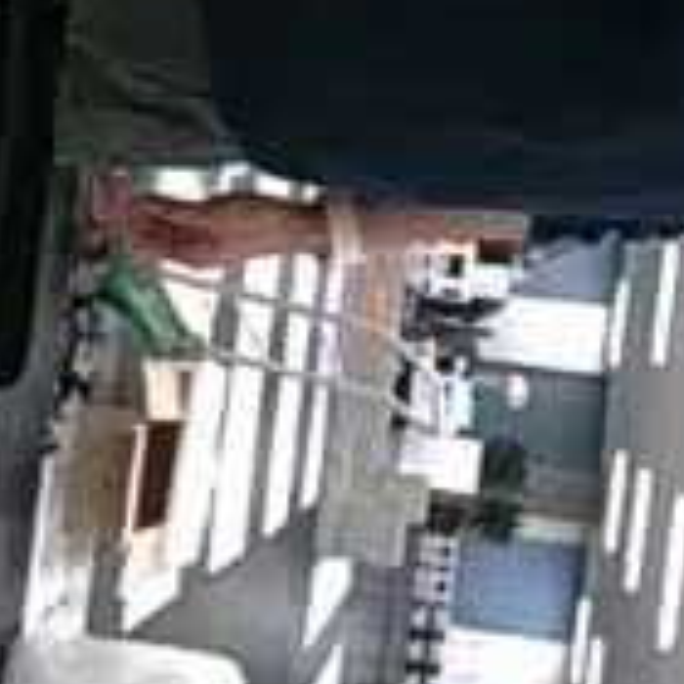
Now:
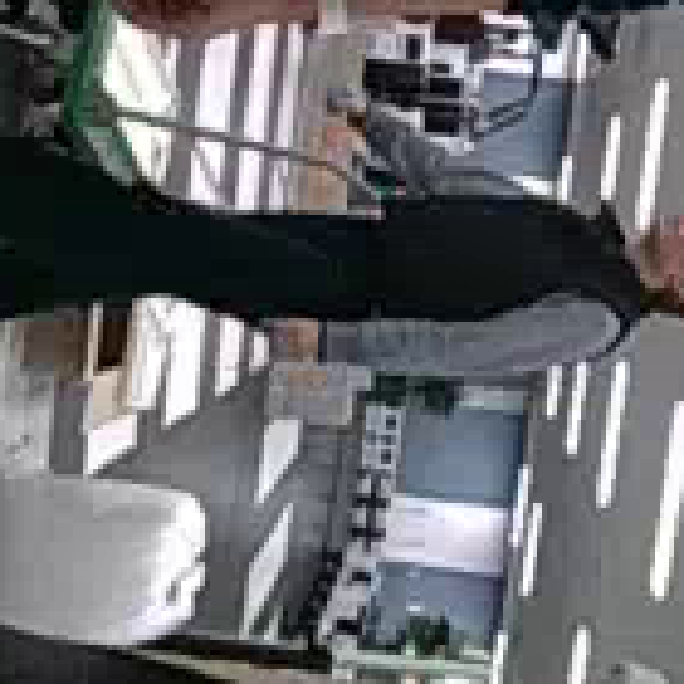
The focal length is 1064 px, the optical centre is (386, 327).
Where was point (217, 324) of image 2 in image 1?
[266, 464]
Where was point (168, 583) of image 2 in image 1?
out of view
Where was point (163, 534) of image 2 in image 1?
out of view
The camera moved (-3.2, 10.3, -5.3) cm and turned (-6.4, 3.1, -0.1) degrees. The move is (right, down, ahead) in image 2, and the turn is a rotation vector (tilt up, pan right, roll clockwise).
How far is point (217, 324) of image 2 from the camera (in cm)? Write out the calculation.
Same point in image 1: (266, 464)
Lens distortion: small
With the camera's turn undone = (266, 464) rotated by (6.4, -3.1, 0.1) degrees = (208, 345)
Parallax in y = 345 - 324 = 21 px
Pixels from centre = 345 - 327 = 18 px
Depth = (focal length * move down - pixels from centre * move ahead) / parallax = (1064 * 10.3 - 18 * (-5.3)) / 21 = (10959.2 - (-95.4)) / 21 = 11054.6 / 21 = 526.4 cm
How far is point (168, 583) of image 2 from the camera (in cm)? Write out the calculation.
Same point in image 1: out of view, so can't triangulate
Depth: about 249.2 cm
